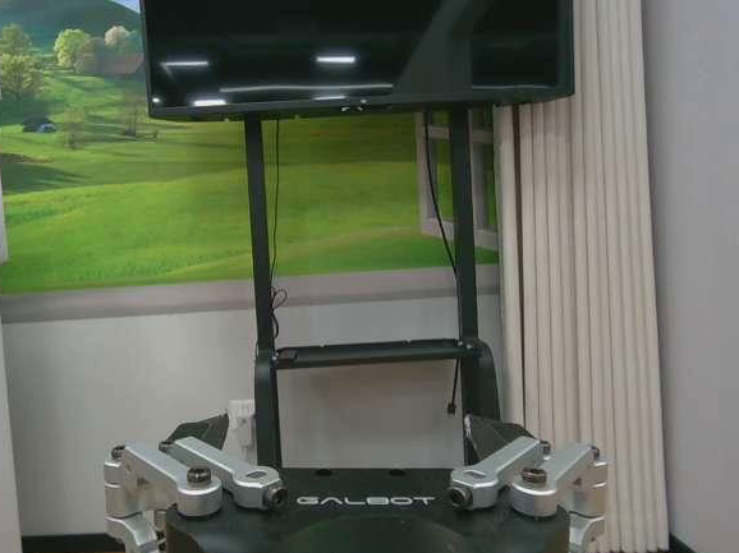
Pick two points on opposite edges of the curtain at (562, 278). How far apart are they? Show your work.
Physical size ≈ 36.6 cm
Edges: (500, 282), (653, 274)
Size in the image = √((653 − 500)² + (282 − 274)²) = 153 px
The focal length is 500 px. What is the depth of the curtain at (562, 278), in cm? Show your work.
Depth = focal length × physical size / size in the image = 500 × 36.6 / 153 = 119.6 cm
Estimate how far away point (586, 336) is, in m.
1.22
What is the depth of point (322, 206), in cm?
136.0
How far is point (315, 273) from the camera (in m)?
1.38
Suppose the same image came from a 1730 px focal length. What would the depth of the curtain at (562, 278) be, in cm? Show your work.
Depth = focal length × physical size / size in the image = 1730 × 36.6 / 153 = 413.8 cm
